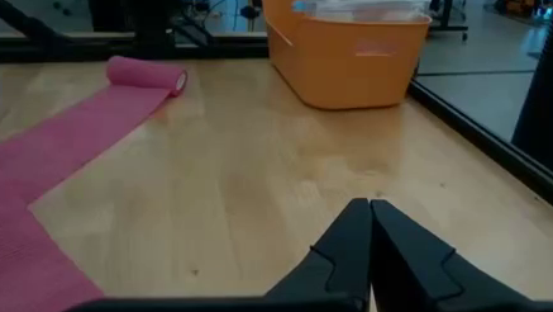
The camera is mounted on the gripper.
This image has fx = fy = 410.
Estimate how far from the lens the spot at pixel 118,79 is.
Options: 103.9 cm | 187.6 cm | 57.5 cm
57.5 cm
Depth-wise, how much farther is the spot at pixel 420,3 than the spot at pixel 379,179?
Options: 16.2 cm | 9.9 cm
9.9 cm
In this image, is the spot at pixel 39,76 over 79 cm away from the camera?
Options: No | Yes
No
Which is closer: the spot at pixel 147,67, the spot at pixel 132,183?
Options: the spot at pixel 147,67 | the spot at pixel 132,183
the spot at pixel 132,183
What's the camera depth reading for the spot at pixel 43,212?
Options: 25.1 cm | 17.9 cm | 35.2 cm
35.2 cm
need distance the spot at pixel 379,179 to the spot at pixel 118,79
Options: 18.4 cm | 37.9 cm
37.9 cm
